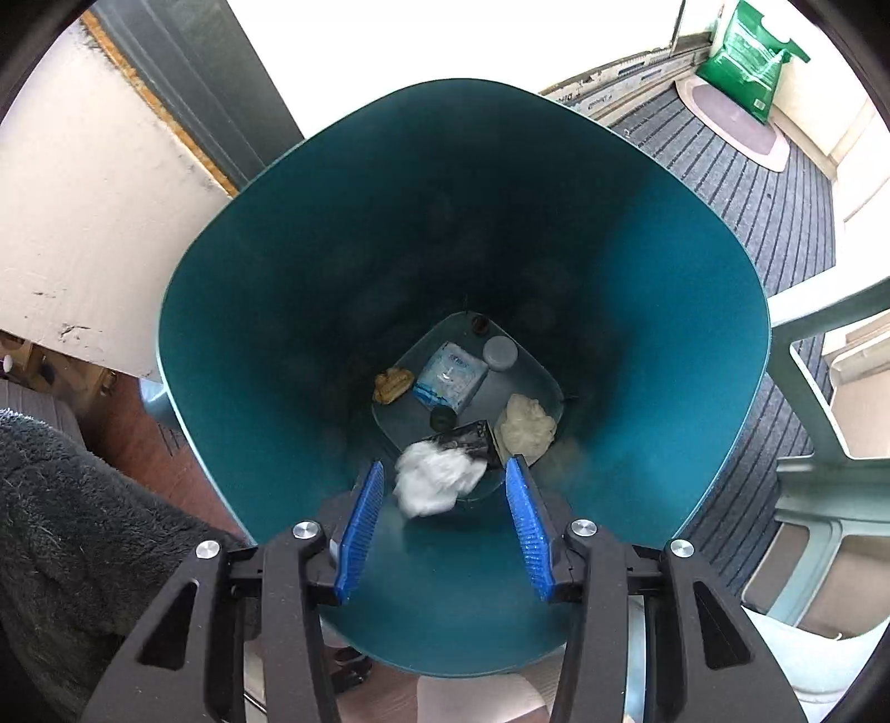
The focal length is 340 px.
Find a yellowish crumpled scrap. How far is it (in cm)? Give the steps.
Pixel: (392, 384)
Endpoints: (373, 394), (412, 373)
Size in pixels = √((412 - 373)² + (394 - 373)²) = 44 px
Real size ≈ 4.8 cm
Depth = focal length · real size / size in pixels = 340 · 4.8 / 44 = 37.1 cm
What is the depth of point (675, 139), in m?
0.44
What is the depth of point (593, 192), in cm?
15.4
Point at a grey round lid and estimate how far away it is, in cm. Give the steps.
Pixel: (499, 353)
Endpoints: (487, 340), (512, 365)
Size in pixels = √((512 - 487)² + (365 - 340)²) = 35 px
Real size ≈ 3.9 cm
Depth = focal length · real size / size in pixels = 340 · 3.9 / 35 = 37.9 cm
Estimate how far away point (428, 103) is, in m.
0.14
